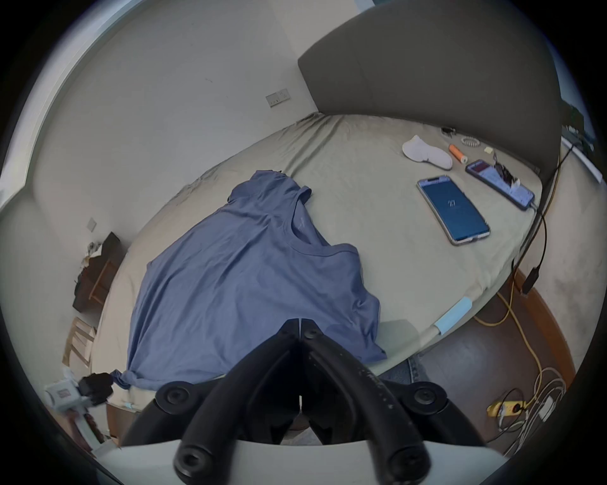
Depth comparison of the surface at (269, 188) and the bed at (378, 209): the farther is the surface at (269, 188).
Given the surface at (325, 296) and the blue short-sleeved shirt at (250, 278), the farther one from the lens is the blue short-sleeved shirt at (250, 278).
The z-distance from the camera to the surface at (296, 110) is 1161 mm.
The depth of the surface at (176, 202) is 1046 mm.
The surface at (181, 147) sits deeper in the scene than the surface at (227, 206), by 529 mm.
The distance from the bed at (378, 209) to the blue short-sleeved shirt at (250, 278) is 246 mm.
